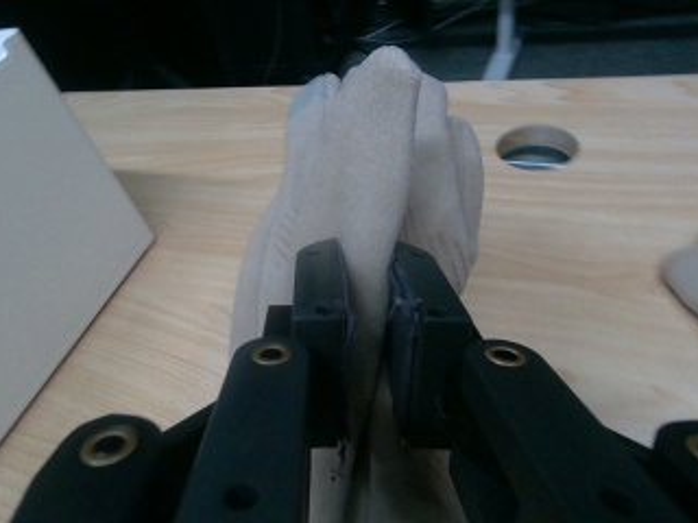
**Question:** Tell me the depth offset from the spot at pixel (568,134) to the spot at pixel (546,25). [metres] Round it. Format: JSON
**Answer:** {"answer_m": 1.32}

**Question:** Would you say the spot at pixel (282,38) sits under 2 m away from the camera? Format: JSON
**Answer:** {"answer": true}

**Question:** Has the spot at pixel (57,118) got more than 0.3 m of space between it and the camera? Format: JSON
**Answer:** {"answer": false}

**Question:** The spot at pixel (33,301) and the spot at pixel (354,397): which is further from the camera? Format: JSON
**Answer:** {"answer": "spot at pixel (33,301)"}

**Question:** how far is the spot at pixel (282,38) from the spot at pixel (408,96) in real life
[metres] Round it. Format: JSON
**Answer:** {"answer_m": 1.43}

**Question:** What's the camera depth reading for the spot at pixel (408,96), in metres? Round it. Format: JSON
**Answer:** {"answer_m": 0.11}

